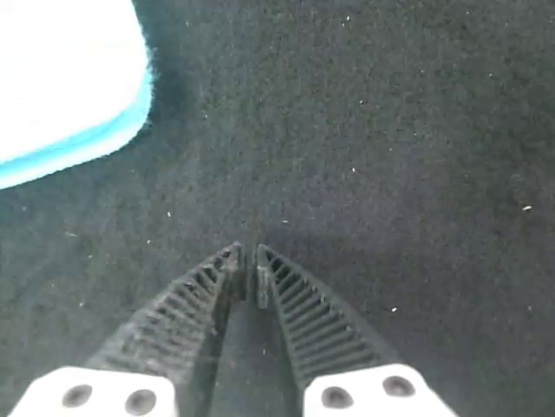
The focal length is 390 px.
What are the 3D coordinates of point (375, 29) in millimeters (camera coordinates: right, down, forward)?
(39, -66, 150)

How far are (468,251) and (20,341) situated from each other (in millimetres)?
162

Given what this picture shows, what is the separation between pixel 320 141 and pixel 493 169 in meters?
0.065

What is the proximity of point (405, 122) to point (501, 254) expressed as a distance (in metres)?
0.059

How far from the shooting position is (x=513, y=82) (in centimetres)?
15.0

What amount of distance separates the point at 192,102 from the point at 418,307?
4.39 inches

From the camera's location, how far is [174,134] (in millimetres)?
146

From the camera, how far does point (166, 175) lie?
0.473 feet

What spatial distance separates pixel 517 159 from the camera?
0.147 m

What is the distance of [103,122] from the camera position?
0.474ft

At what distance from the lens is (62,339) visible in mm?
137

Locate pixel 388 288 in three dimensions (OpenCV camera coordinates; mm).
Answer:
(42, 30, 141)

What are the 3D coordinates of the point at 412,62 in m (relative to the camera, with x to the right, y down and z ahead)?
(0.053, -0.054, 0.150)

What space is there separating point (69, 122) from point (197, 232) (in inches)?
2.42

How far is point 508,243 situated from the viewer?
0.144 meters

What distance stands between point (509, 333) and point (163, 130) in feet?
0.475

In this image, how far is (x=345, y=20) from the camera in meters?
0.150

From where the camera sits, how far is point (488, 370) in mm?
139
